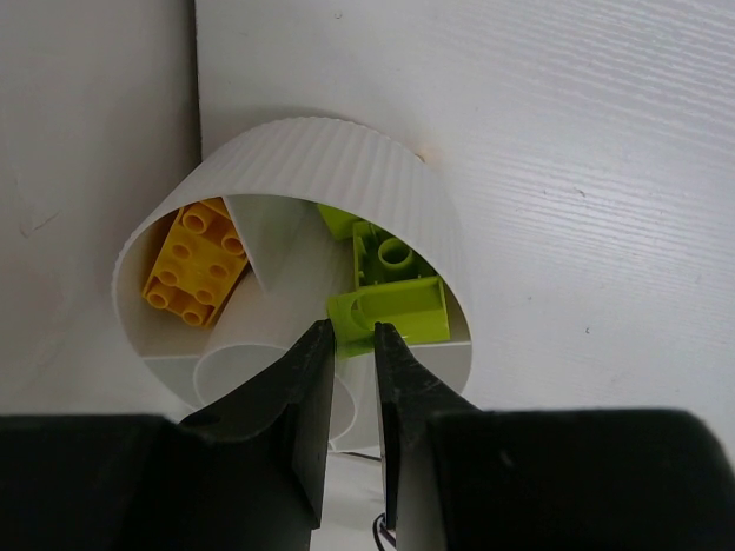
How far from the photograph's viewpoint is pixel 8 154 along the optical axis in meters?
0.132

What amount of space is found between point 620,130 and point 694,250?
8.6cm

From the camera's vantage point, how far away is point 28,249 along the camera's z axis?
149mm

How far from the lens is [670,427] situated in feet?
0.108

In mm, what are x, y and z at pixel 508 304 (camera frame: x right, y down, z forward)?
(86, 18, 281)

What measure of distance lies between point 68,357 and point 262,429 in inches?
6.41

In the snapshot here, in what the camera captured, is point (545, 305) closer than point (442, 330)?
No

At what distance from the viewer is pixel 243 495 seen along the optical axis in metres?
0.056

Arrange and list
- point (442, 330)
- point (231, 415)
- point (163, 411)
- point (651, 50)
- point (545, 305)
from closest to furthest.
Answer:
point (231, 415)
point (442, 330)
point (651, 50)
point (545, 305)
point (163, 411)

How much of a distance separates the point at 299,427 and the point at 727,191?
0.798 ft

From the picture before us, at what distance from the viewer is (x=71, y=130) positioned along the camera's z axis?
0.157 m

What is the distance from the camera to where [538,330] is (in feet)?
0.956

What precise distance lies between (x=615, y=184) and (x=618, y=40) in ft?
0.219

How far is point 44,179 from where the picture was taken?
0.149m

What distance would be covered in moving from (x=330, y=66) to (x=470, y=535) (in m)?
0.213

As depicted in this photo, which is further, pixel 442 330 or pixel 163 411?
pixel 163 411

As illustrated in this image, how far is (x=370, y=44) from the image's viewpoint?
0.201 m

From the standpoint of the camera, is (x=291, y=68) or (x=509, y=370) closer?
(x=291, y=68)

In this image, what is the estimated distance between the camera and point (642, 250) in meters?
0.247

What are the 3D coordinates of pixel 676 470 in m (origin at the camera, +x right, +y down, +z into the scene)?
(0.021, 0.013, 0.031)

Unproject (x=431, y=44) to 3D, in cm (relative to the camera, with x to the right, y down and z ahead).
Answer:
(2.8, -10.0, 19.8)

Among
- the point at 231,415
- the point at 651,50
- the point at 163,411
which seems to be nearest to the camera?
the point at 231,415

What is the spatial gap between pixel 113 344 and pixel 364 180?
0.481 ft
